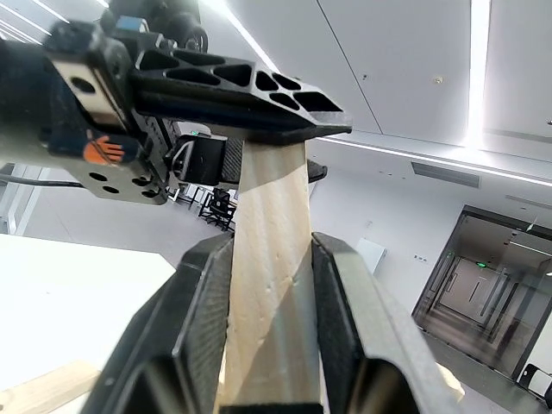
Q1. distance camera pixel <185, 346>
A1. 57 mm

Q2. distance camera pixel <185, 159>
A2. 164 mm

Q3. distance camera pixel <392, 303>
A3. 63 mm

